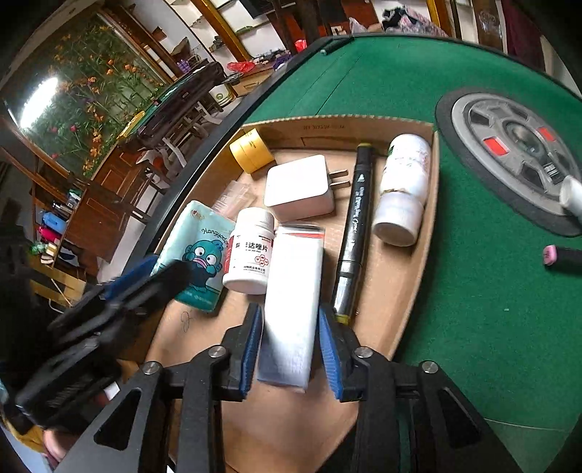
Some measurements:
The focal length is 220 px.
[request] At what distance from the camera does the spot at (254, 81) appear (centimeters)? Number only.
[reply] 194.7
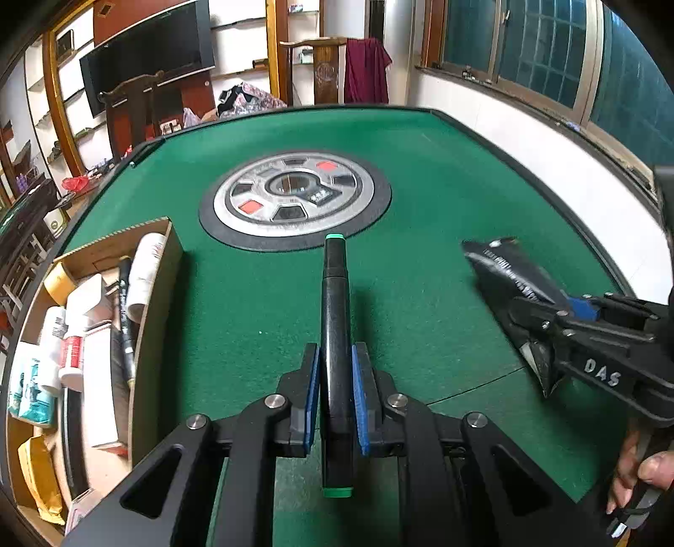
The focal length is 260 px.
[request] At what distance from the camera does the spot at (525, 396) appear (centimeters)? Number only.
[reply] 13.8
